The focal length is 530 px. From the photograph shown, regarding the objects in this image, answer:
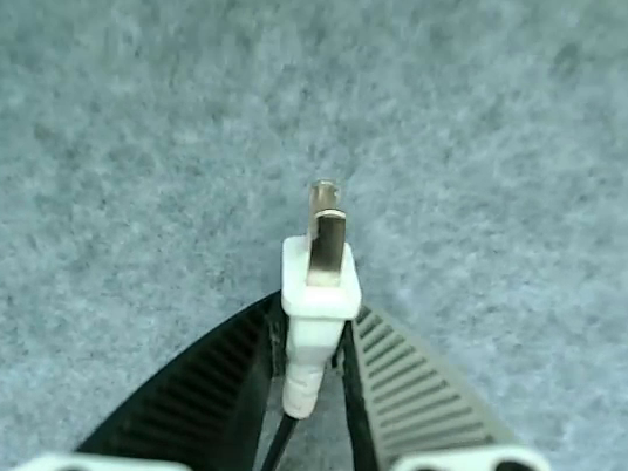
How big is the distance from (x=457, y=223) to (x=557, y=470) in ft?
0.230

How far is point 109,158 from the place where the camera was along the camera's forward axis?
11.8 cm

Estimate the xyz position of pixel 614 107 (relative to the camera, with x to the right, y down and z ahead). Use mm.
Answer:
(61, -26, 108)

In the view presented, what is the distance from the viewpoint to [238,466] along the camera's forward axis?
9.1 cm

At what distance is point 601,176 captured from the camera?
0.112m

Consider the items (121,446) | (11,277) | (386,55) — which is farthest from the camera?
(11,277)

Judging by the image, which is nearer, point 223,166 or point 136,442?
point 136,442

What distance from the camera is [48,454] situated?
0.142 metres

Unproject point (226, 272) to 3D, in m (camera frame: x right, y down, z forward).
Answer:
(-0.020, 0.009, 0.124)

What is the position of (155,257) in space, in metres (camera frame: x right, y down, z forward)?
(-0.037, 0.005, 0.124)

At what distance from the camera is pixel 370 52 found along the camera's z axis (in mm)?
107

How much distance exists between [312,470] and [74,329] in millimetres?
70

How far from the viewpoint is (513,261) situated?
0.118m

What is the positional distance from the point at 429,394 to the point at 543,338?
0.046 meters

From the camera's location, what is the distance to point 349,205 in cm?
11.7

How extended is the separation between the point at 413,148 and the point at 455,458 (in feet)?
0.205

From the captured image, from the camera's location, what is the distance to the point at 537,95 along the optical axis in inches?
4.25

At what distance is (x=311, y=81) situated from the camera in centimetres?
11.0

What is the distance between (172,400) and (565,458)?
0.327 ft

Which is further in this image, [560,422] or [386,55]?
[560,422]

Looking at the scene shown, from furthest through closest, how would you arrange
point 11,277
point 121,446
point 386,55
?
point 11,277 > point 386,55 > point 121,446

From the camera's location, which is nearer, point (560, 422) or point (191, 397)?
point (191, 397)

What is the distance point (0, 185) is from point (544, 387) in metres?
0.135
